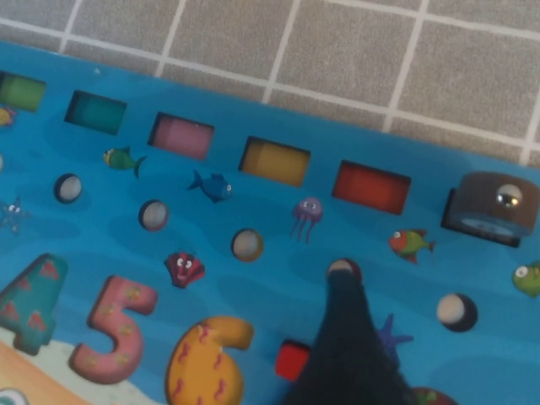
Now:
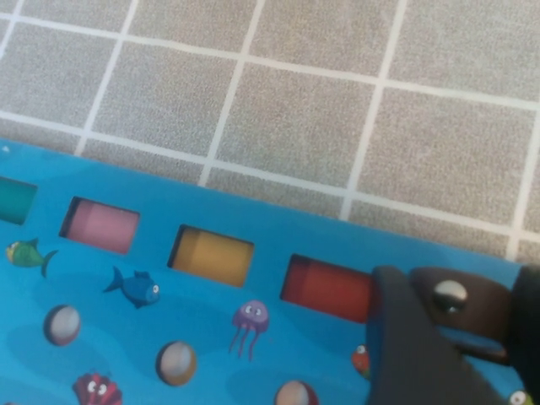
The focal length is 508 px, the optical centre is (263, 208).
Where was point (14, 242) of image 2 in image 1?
[110, 149]
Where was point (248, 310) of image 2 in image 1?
[305, 205]
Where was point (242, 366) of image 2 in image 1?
[300, 247]
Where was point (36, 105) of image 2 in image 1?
[118, 34]
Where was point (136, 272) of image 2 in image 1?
[212, 175]
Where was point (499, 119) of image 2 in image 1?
[521, 49]
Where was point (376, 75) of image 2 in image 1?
[417, 9]
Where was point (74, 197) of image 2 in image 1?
[158, 113]
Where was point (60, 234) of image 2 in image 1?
[148, 143]
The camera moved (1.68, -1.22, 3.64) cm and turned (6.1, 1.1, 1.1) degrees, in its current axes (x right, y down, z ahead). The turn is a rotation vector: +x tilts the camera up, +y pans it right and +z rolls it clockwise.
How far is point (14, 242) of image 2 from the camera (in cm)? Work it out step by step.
In image 1: (110, 149)
Lens distortion: small
With the camera's turn undone = (110, 149) rotated by (-6.1, -1.1, -1.1) degrees = (100, 206)
Parallax in x = 100 - 14 = 86 px
Pixels from centre = 100 - 263 = -163 px
Depth = (focal length · move right - pixels from centre · move ahead) / parallax = (508 · 1.68 - (-163) · 3.64) / 86 = (853.44 - (-593.32)) / 86 = 1446.76 / 86 = 16.8 cm
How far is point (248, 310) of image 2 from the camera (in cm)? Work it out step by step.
In image 1: (305, 205)
Lens distortion: small
With the camera's turn undone = (305, 205) rotated by (-6.1, -1.1, -1.1) degrees = (296, 259)
Parallax in y = 259 - 310 = -51 px
Pixels from centre = 259 - 208 = 51 px
Depth = (focal length · move down - pixels from centre · move ahead) / parallax = (508 · (-1.22) - 51 · 3.64) / (-51) = (-619.76 - 185.64) / (-51) = -805.4 / (-51) = 15.8 cm
